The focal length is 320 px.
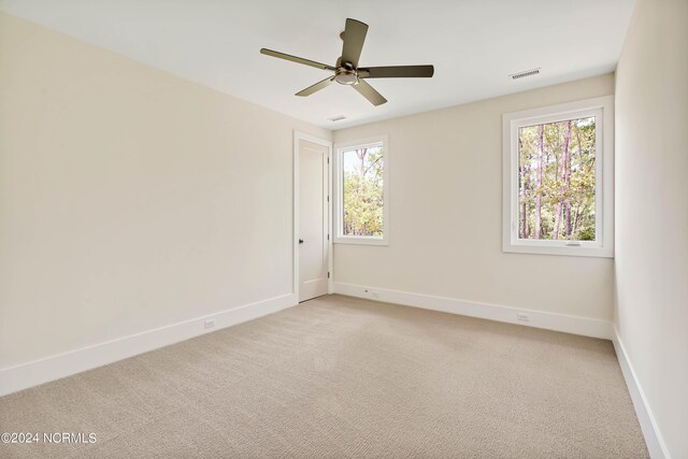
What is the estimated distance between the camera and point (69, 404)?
2.15m

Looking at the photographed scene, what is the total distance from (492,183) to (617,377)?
2.23m

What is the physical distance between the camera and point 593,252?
10.8 feet

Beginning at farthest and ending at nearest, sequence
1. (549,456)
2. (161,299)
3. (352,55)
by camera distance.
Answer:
(161,299)
(352,55)
(549,456)

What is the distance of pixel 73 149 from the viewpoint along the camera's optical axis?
2.58m

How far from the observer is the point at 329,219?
5344mm

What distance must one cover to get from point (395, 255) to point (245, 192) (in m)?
2.25

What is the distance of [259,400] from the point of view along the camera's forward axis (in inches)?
87.0

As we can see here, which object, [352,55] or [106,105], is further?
[106,105]

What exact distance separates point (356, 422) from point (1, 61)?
339 centimetres

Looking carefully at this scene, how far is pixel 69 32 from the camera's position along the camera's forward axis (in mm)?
2520

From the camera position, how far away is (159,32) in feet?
8.27

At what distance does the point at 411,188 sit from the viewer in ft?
14.9

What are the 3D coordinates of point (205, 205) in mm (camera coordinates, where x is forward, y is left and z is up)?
(3537, 1511, 259)

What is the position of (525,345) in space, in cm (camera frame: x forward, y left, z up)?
(314, -176, -113)

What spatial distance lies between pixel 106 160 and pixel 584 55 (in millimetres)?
4261

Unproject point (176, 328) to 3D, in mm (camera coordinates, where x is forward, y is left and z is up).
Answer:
(3260, 1685, -997)

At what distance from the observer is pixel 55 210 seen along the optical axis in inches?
97.9

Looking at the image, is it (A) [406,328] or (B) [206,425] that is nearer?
(B) [206,425]

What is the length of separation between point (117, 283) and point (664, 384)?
12.4 feet

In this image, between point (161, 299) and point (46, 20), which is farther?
point (161, 299)

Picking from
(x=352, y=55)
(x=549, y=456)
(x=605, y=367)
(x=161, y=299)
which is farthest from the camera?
(x=161, y=299)

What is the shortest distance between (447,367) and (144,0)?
3.50 metres
